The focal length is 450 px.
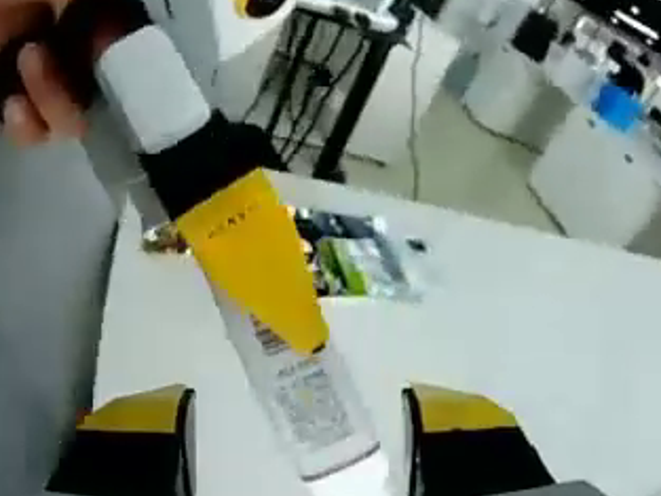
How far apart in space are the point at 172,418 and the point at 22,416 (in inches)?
7.58

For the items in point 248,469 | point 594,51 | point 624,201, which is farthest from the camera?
point 594,51

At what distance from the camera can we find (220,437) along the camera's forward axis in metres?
0.249

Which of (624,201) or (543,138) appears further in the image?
(543,138)

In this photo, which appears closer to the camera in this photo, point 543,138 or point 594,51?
point 543,138

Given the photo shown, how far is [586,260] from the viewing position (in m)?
0.661

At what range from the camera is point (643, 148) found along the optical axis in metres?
2.634

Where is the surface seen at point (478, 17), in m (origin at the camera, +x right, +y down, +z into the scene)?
(1.544, -2.275, 3.910)

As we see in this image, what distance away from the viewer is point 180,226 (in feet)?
0.327

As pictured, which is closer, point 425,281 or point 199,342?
point 199,342

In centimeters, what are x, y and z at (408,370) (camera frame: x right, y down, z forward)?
(6.4, 10.0, 35.0)

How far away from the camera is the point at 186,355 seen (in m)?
0.280

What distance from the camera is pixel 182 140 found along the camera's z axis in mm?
100

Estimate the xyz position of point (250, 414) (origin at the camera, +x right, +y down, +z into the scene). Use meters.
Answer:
(-0.049, 0.108, 0.269)

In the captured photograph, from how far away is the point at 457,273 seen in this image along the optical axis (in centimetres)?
47.9

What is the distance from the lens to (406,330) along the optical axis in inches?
15.12

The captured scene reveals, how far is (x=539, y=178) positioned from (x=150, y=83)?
319.6 centimetres

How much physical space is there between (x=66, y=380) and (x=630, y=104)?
3252 millimetres

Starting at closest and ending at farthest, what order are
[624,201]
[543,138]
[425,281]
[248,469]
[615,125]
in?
[248,469] < [425,281] < [624,201] < [615,125] < [543,138]

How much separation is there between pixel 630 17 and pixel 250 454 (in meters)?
6.416

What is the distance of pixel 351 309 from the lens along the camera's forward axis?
1.234 feet

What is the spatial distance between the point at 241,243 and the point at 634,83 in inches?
208.41

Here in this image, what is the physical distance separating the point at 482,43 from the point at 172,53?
14.417 ft
